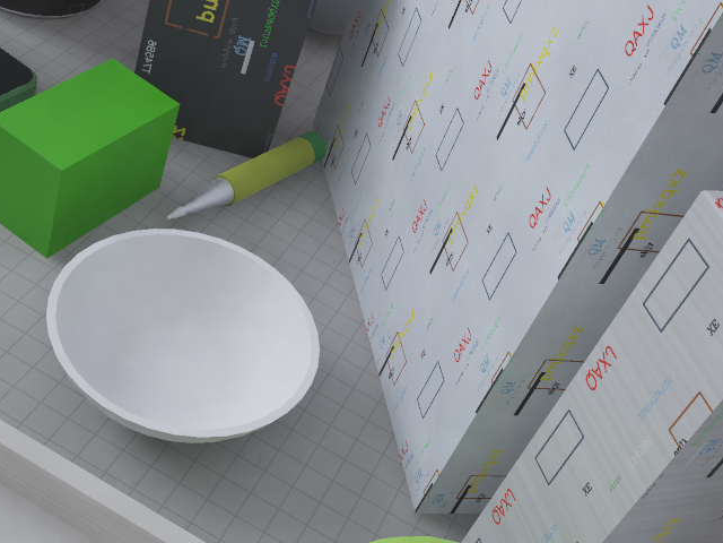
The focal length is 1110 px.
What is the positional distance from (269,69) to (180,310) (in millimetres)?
118

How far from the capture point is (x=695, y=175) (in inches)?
11.53

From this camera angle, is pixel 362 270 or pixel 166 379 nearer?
pixel 166 379

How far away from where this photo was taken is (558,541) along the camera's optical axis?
32.4 centimetres

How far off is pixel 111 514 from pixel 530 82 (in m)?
0.181

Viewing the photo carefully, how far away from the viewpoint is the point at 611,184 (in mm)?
292

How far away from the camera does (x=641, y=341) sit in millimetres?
290

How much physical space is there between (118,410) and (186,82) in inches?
7.02

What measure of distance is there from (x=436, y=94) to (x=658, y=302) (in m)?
0.147

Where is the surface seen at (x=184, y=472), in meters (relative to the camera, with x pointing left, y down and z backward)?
(0.060, 0.068, -0.374)

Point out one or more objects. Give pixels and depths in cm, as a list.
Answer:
- marker [255,174]: 47.7 cm
- bowl [182,335]: 41.2 cm
- block [76,155]: 40.2 cm

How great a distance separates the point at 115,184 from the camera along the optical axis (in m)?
0.436

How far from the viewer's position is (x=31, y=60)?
0.506 m

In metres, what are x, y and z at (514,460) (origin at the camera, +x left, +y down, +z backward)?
(-0.052, 0.065, -0.379)

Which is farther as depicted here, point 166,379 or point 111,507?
point 166,379

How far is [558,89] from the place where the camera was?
32.1 cm

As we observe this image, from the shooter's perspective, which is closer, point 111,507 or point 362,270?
point 111,507

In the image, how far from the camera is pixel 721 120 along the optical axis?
0.280m
